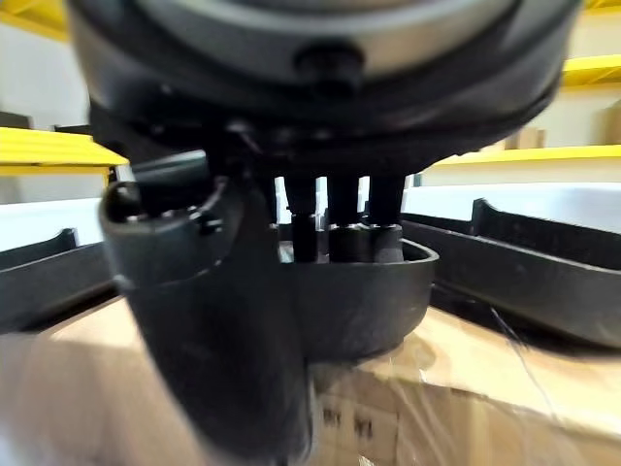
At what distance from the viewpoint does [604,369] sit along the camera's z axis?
95 mm

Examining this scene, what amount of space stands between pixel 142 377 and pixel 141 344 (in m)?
0.012

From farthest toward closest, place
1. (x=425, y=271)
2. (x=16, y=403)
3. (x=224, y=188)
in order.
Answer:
(x=16, y=403), (x=425, y=271), (x=224, y=188)

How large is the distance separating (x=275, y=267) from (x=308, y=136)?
3.0 centimetres

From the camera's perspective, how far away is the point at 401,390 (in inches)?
2.75

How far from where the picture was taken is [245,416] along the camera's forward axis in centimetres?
7.5

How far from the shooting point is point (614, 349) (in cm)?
10.2

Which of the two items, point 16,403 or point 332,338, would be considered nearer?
point 332,338

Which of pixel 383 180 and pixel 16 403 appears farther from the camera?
pixel 16 403

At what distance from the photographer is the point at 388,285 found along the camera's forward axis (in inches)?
3.07

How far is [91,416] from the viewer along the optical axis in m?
0.126

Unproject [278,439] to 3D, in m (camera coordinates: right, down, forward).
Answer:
(-0.008, 0.053, 0.079)

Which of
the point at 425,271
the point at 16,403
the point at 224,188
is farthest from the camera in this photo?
the point at 16,403

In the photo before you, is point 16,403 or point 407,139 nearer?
point 407,139

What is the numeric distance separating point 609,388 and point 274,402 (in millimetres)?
99

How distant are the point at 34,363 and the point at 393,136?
0.174 meters

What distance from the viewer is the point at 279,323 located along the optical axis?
60 mm

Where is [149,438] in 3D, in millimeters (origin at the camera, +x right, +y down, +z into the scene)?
(-65, 80, 119)

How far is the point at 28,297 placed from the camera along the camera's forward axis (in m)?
0.144

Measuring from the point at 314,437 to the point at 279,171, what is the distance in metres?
0.071

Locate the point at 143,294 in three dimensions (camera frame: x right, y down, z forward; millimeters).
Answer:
(-35, 11, 62)

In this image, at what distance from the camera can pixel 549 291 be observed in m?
0.127

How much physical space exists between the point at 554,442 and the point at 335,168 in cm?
8.4
